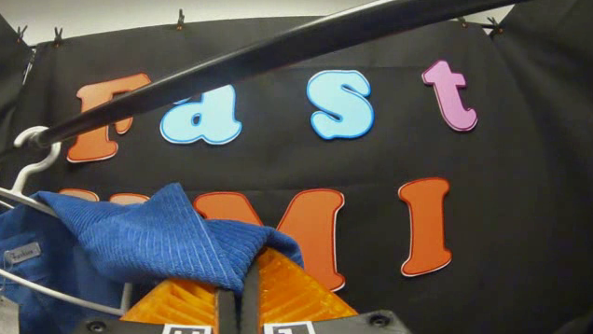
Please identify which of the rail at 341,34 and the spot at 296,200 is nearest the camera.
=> the rail at 341,34
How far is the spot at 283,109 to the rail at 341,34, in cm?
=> 66.9 cm
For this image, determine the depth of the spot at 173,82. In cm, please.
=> 16.9 cm
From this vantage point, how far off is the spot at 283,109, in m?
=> 0.798 m
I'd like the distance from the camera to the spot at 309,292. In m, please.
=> 0.102 m
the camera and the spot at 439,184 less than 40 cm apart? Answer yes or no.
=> no
